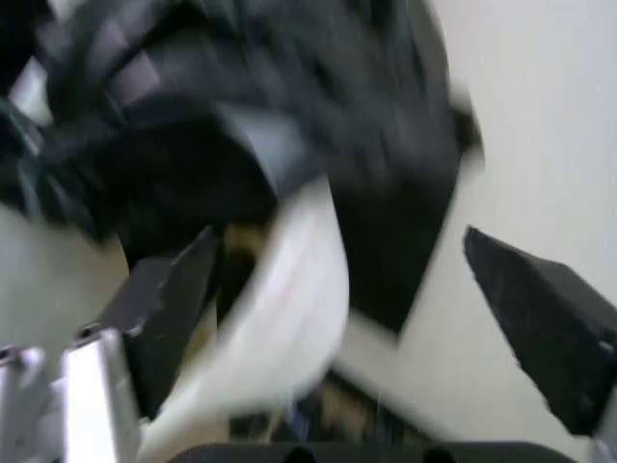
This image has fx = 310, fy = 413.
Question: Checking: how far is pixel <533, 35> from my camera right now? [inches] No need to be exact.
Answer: Around 12 inches

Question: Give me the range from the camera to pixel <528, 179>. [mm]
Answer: Around 346 millimeters

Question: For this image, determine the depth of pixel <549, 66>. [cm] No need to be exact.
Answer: Around 30 centimeters

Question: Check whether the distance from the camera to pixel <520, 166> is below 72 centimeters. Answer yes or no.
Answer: Yes

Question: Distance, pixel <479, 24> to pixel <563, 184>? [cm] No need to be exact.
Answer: Around 16 centimeters

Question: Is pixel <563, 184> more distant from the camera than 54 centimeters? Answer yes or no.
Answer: No

